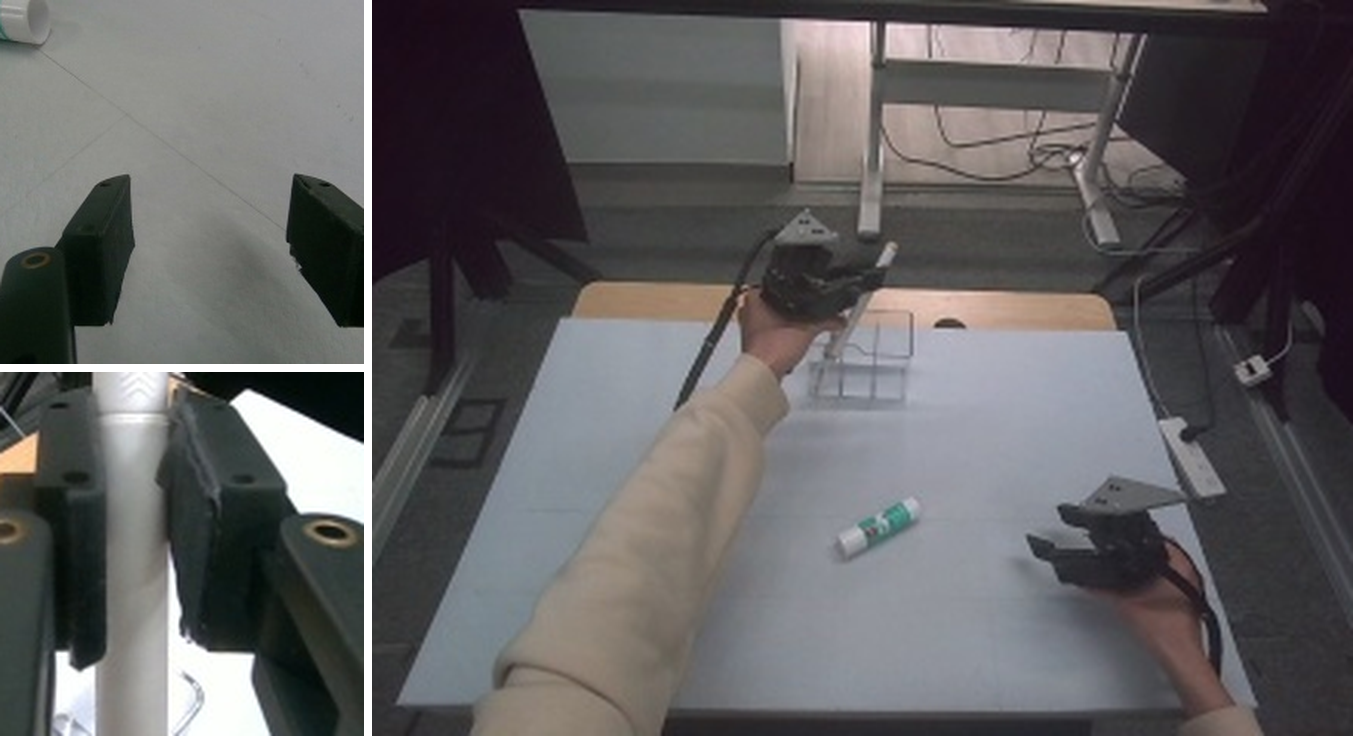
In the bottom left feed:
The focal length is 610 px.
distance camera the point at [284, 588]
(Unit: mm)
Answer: 81mm
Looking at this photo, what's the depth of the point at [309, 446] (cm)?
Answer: 47.5cm
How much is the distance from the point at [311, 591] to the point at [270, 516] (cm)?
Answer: 1.8cm
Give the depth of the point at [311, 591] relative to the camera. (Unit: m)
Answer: 0.073m
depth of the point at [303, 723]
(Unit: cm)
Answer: 8.1cm
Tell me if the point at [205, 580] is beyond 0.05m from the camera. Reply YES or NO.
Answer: YES
